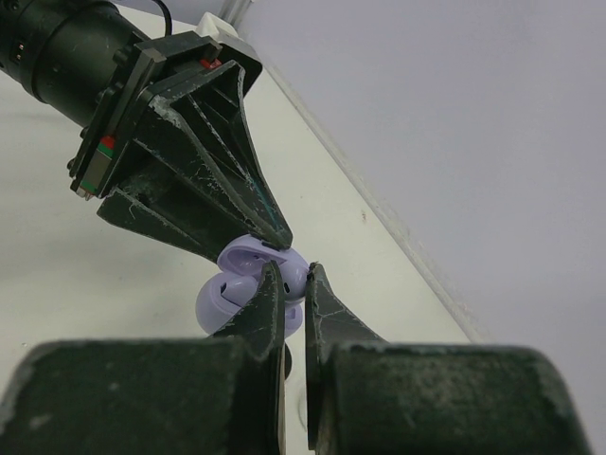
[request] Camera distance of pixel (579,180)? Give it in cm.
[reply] 44.8 centimetres.
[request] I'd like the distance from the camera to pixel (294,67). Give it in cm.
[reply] 67.6 centimetres.
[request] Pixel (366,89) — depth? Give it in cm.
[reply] 59.8 centimetres.
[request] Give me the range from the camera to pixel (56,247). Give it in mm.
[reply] 290 millimetres.
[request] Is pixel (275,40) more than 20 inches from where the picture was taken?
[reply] Yes.
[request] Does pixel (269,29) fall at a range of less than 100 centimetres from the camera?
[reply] Yes.
